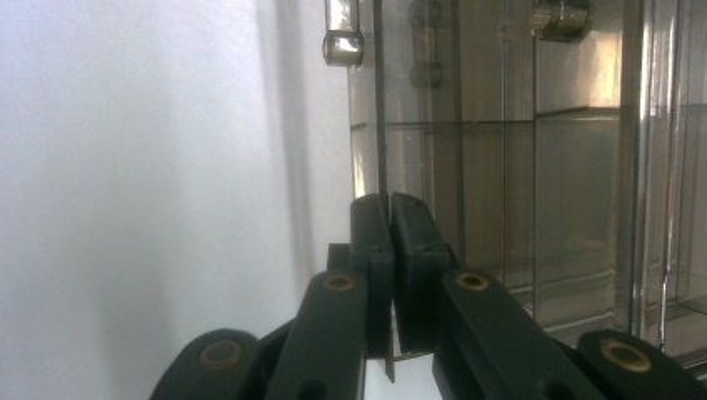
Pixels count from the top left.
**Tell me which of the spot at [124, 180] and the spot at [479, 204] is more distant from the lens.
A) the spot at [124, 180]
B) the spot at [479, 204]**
B)

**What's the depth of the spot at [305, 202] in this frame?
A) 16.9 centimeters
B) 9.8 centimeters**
A)

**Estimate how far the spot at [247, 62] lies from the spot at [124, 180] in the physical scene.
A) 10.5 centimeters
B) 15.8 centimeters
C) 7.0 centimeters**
C)

